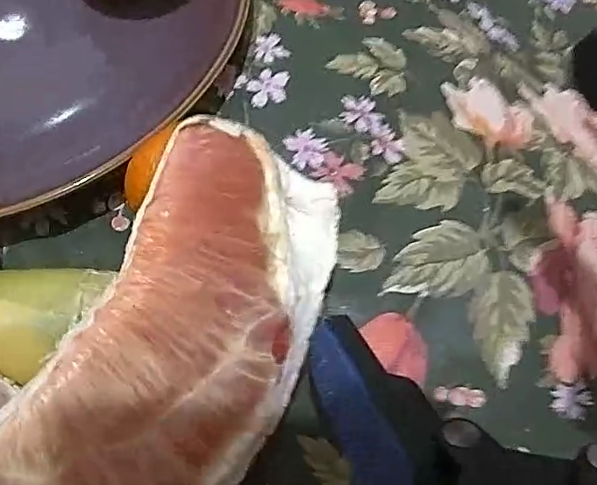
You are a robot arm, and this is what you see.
Query: Find the real distance, not the image one, between the spot at pixel (353, 433) and the spot at pixel (74, 313).
[a] 2.7 inches [b] 4.2 inches
Result: a
Query: How far away does the spot at pixel (353, 433) sit from the point where this was shot?
[a] 3.6 inches [b] 1.2 inches [c] 2.1 inches [d] 6.1 inches
Result: a
Query: Which is nearest the camera out of the spot at pixel (400, 364) and the spot at pixel (351, 431)?
[a] the spot at pixel (351, 431) [b] the spot at pixel (400, 364)
Result: a
Query: Please compare the spot at pixel (455, 367) and the spot at pixel (74, 313) and say which is nearer to the camera.
[a] the spot at pixel (74, 313) [b] the spot at pixel (455, 367)
Result: a
